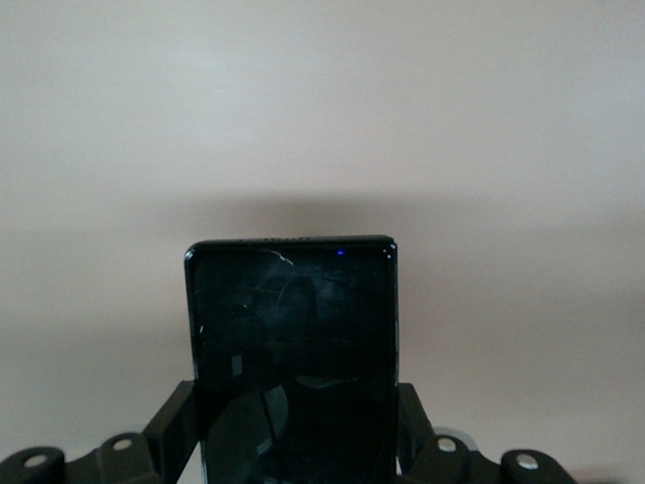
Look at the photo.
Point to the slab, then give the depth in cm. 292,335, 13 cm
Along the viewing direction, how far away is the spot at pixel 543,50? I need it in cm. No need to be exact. About 28 cm
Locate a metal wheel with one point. This photo doesn't show any metal wheel.
